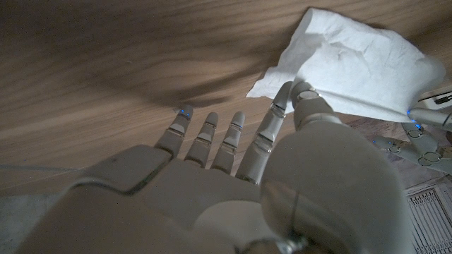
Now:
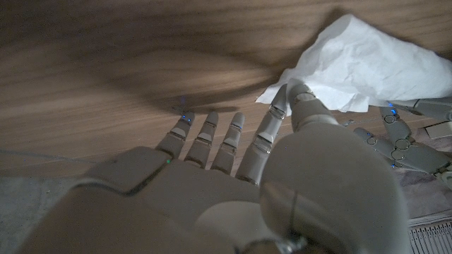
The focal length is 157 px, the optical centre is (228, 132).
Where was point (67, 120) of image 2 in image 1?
[78, 129]
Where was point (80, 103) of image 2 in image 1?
[92, 111]
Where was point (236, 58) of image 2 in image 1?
[230, 55]
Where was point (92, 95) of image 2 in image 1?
[103, 102]
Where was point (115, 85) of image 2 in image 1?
[124, 91]
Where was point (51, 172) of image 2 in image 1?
[56, 186]
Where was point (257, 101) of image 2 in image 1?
[251, 92]
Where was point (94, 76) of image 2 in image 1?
[107, 84]
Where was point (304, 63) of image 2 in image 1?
[290, 54]
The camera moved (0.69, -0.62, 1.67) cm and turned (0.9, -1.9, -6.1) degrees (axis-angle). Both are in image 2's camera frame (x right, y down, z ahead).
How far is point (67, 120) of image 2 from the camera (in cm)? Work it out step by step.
Match in image 1: (78, 129)
Lens distortion: small
Without the rotation = (78, 129) rotated by (-0.9, 1.9, 6.1) degrees = (89, 116)
Shift in x = 89 - 67 = 22 px
Pixels from centre = 89 - 228 = -139 px
Depth = (focal length * move right - pixels from centre * move ahead) / shift = (157 * 0.69 - (-139) * 1.67) / 22 = (108.33 - (-232.13)) / 22 = 340.46 / 22 = 15.5 cm
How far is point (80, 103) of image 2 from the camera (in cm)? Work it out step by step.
Match in image 1: (92, 111)
Lens distortion: small
Without the rotation = (92, 111) rotated by (-0.9, 1.9, 6.1) degrees = (104, 100)
Shift in x = 104 - 80 = 24 px
Pixels from centre = 104 - 228 = -124 px
Depth = (focal length * move right - pixels from centre * move ahead) / shift = (157 * 0.69 - (-124) * 1.67) / 24 = (108.33 - (-207.08)) / 24 = 315.41 / 24 = 13.1 cm
